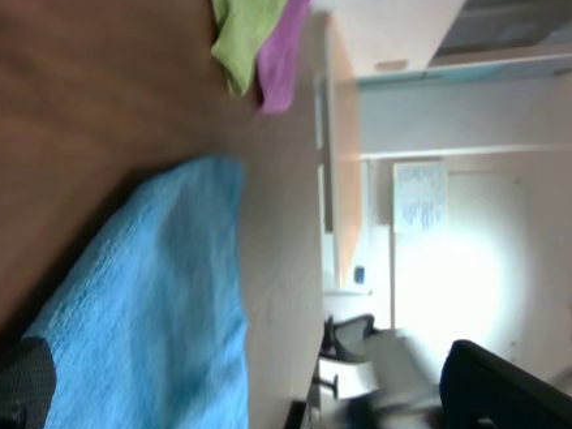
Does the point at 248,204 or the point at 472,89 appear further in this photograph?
the point at 472,89

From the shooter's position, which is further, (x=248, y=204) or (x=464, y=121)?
(x=464, y=121)

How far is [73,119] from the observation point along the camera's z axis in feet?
0.564

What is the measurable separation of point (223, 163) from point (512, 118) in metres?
3.597

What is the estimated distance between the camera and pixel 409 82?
3429 millimetres

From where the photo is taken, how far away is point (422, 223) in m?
3.694

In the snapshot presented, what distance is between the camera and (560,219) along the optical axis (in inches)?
138.05

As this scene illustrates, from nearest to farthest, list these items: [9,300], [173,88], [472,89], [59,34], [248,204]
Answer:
[9,300]
[59,34]
[173,88]
[248,204]
[472,89]

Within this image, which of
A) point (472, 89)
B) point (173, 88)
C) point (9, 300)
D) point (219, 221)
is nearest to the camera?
point (9, 300)

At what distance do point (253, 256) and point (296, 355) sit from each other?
30.2 cm

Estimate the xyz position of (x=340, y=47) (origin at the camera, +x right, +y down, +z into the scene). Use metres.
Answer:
(0.198, -0.617, 1.582)

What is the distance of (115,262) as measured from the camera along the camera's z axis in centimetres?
18.3

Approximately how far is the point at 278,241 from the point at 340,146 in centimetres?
93.2

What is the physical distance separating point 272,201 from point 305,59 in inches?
14.82

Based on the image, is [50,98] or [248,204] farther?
[248,204]

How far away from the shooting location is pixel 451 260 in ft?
12.110

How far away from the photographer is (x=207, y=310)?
12.07 inches

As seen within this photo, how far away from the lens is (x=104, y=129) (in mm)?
193

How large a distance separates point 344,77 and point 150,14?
5.032 ft

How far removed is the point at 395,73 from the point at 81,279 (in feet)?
8.597

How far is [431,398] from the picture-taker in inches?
6.46

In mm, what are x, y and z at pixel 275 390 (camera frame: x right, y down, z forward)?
(-15, 225, 543)

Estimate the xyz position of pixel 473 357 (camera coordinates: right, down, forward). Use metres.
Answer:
(0.037, 0.028, 0.088)
